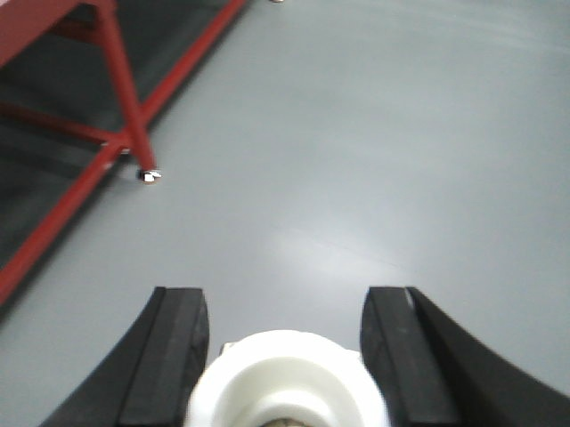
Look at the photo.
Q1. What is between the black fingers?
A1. A white rounded object is between the black fingers.

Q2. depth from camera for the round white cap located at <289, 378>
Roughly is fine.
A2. 0.1 meters

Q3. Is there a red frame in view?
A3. Yes, there is a red frame in view.

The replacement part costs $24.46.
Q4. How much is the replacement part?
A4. The replacement part costs $24.46.

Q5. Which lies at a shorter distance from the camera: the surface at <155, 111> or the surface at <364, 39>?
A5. the surface at <155, 111>

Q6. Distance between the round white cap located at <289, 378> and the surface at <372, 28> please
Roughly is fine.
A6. 2.4 meters

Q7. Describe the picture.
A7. A white rounded object sits between two black gripper fingers, above a smooth grey surface with a red metal frame at the upper left.

